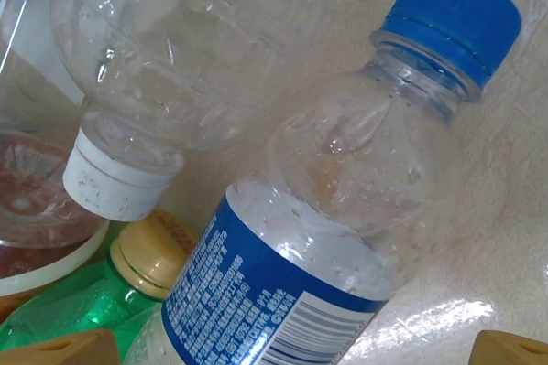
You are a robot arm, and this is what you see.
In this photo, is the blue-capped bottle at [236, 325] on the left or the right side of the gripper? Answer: left
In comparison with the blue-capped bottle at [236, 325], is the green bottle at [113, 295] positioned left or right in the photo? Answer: left
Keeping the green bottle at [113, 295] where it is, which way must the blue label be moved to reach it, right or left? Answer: left
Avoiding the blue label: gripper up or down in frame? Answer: down
